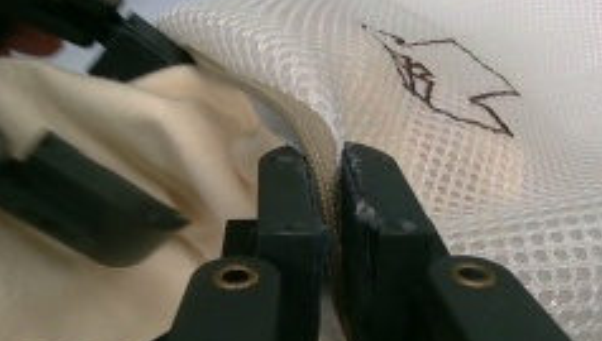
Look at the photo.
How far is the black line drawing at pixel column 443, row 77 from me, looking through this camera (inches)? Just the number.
10.1

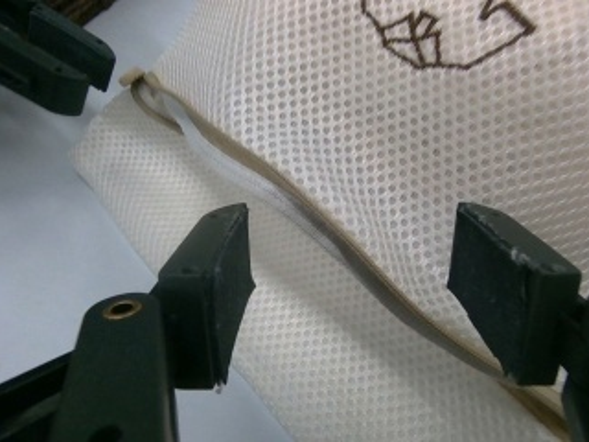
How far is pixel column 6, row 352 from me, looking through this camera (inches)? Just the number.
8.0

